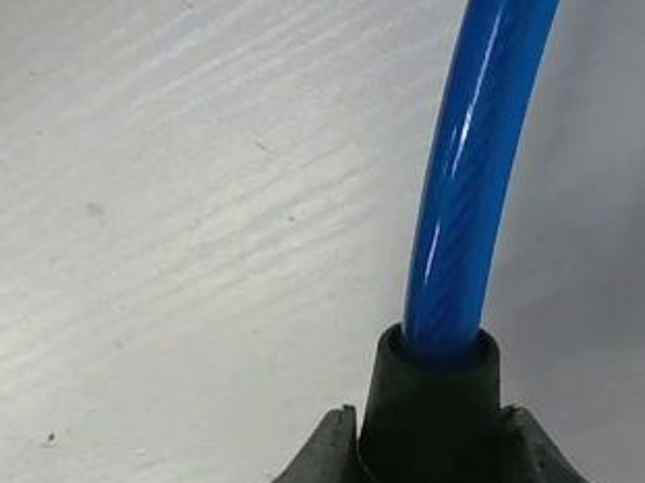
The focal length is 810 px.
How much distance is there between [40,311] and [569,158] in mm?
115

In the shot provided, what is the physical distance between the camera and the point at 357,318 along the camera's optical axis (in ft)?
0.551

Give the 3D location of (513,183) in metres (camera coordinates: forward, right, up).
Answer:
(0.150, 0.036, 0.011)

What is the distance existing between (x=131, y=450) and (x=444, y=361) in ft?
0.327

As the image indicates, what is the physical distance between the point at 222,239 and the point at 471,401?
0.067 metres

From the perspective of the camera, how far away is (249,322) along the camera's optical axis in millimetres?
173

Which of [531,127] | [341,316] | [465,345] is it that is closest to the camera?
[465,345]

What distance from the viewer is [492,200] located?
0.116 metres

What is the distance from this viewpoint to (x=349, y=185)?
0.157 m

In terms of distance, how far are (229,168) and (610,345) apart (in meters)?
0.083

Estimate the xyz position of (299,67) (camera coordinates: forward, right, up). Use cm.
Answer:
(15.1, -0.4, 3.1)

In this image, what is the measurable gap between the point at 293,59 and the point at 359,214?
1.21 inches

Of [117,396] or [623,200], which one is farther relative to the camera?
[117,396]

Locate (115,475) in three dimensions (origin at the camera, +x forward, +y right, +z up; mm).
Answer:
(198, -49, -56)

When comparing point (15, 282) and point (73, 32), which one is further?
point (15, 282)

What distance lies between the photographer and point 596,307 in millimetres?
156

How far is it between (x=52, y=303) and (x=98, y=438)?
0.116 feet

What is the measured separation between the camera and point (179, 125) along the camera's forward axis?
16.0 cm

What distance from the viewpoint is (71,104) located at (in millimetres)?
163

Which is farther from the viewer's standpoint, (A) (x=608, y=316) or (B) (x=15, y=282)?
(B) (x=15, y=282)

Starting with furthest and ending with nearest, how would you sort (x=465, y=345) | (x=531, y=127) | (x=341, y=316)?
(x=341, y=316) → (x=531, y=127) → (x=465, y=345)

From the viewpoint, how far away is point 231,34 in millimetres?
151

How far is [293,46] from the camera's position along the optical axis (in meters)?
0.149
